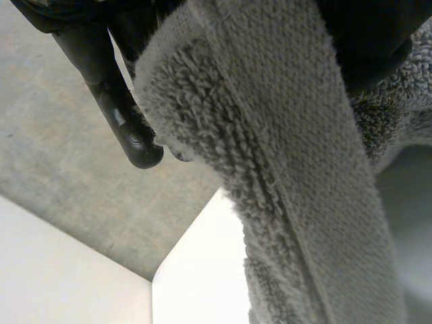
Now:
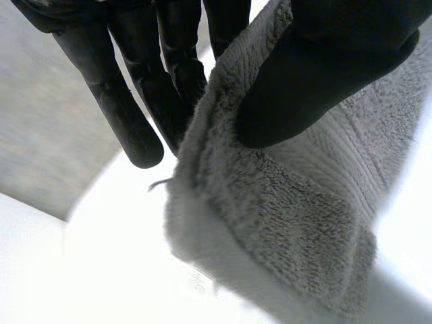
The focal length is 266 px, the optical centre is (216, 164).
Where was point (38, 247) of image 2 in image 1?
[129, 310]
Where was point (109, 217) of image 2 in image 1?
[194, 281]
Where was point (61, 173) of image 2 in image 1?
[148, 233]
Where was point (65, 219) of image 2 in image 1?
[153, 278]
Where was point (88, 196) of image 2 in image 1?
[172, 256]
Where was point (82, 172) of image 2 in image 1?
[167, 232]
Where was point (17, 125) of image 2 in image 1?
[114, 192]
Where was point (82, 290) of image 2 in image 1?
out of view
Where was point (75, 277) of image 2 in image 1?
out of view
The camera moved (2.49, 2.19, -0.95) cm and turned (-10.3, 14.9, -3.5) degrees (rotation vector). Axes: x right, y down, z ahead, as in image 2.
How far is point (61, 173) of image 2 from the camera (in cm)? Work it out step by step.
Match in image 1: (148, 233)
Lens distortion: small
Corrected for the turn = (148, 233) rotated by (10.3, -14.9, 3.5) degrees = (67, 181)
Disparity in y = 181 - 173 = 8 px, too small to triangulate
Estimated depth ≈ 65.6 cm
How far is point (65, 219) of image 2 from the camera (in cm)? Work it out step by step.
Match in image 1: (153, 278)
Lens distortion: small
Corrected for the turn = (153, 278) rotated by (10.3, -14.9, 3.5) degrees = (74, 227)
Disparity in x = 74 - 65 = 9 px, too small to triangulate
Estimated depth ≈ 68.4 cm
